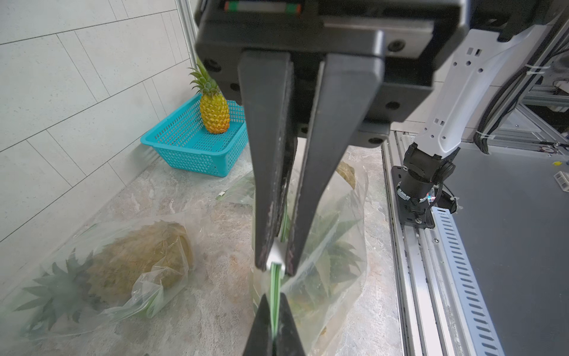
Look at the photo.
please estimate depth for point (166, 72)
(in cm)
The estimated depth of point (166, 72) from the camera is 63.8 cm.
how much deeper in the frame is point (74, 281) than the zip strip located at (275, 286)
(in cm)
Taking the zip strip located at (275, 286) as the reference, point (74, 281) is farther away by 22.4 cm.
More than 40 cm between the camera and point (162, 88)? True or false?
True
